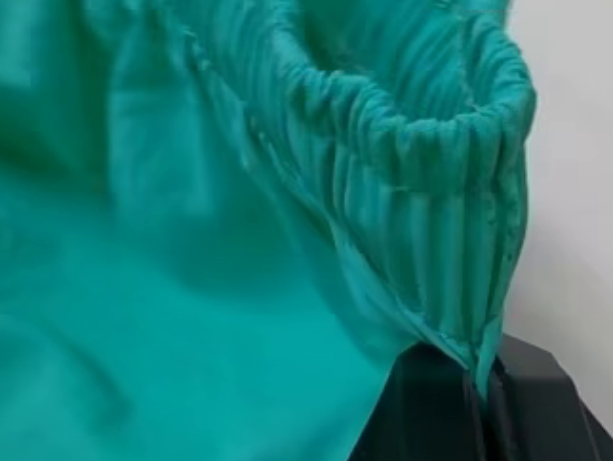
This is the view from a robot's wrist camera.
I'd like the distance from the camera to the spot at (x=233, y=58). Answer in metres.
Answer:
0.110 m.
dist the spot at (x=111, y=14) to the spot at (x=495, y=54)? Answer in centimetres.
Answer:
8.3 cm.
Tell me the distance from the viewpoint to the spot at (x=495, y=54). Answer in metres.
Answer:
0.079 m.
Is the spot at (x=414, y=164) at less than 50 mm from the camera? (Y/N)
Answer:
N.
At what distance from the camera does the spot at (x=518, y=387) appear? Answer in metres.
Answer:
0.069 m.
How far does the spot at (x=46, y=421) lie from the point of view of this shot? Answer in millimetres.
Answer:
134 mm.
